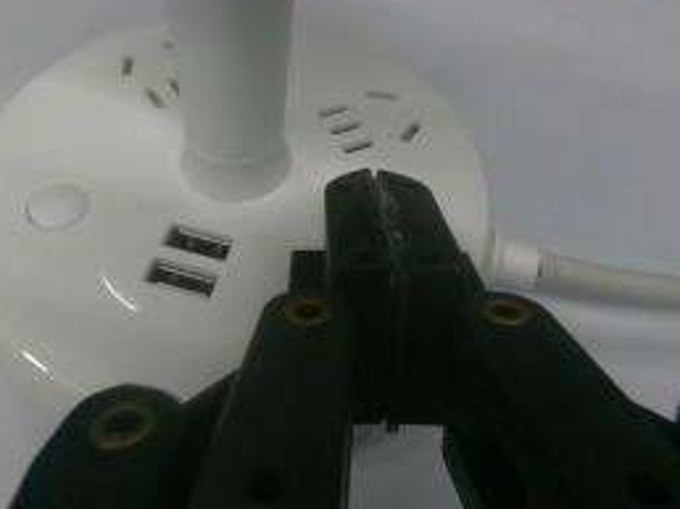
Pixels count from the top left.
[request] Could you estimate how far the round push button is from the camera? Measure in inches. Tell me briefly.
[reply] 4.7 in, roughly.
[request] Judging by the image, how wide do you think the round push button is? Measure in inches. Tell me briefly.
[reply] Somewhere near 0.5 in.
